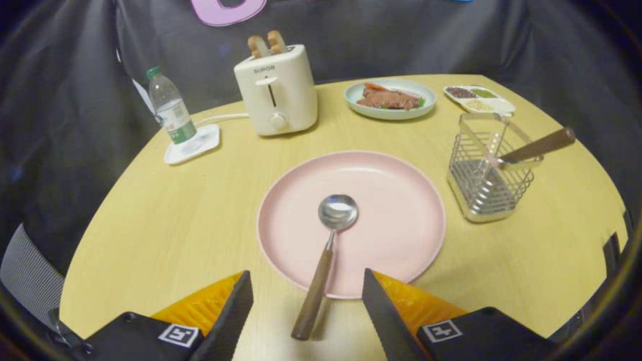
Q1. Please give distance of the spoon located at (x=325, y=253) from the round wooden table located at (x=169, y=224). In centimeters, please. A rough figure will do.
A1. 26 cm.

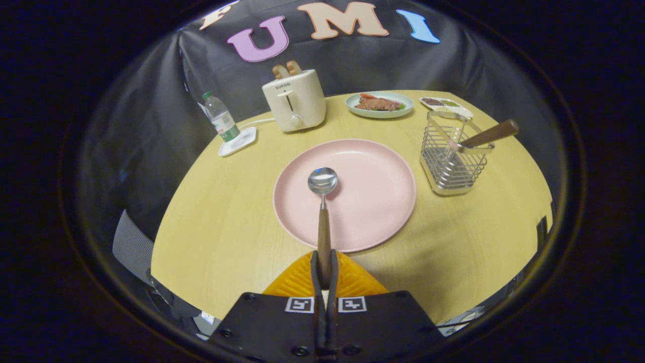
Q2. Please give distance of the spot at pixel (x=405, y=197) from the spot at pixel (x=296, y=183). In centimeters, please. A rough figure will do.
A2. 17 cm.

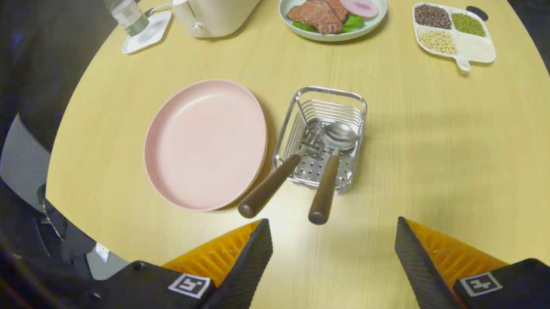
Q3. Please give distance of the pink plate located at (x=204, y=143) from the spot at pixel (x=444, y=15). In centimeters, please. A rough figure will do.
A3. 51 cm.

